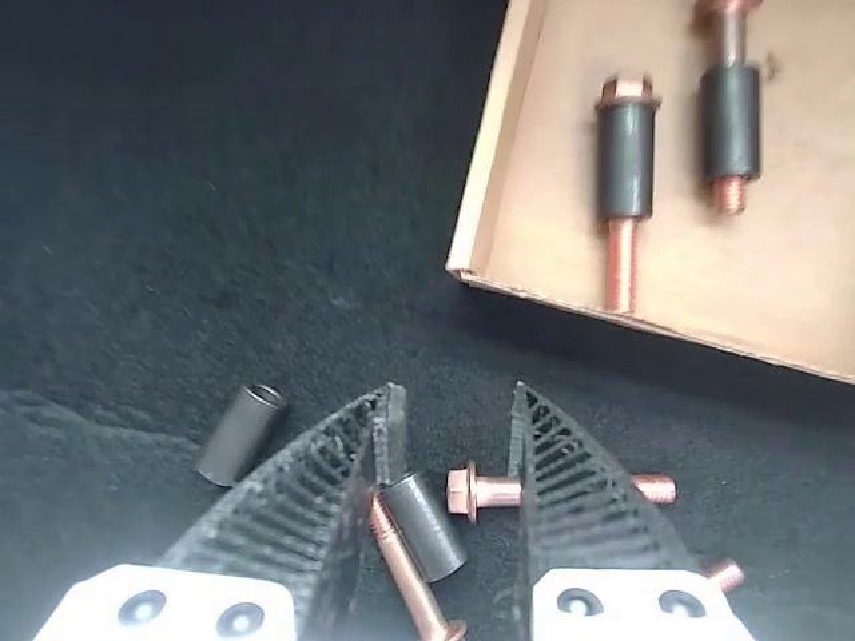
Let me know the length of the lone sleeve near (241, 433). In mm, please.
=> 37 millimetres
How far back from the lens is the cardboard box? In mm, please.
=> 171 millimetres
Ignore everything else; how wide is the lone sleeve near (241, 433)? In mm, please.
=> 17 millimetres
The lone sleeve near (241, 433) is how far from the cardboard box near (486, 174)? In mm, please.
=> 119 millimetres
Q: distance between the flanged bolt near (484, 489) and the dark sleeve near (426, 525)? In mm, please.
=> 22 millimetres
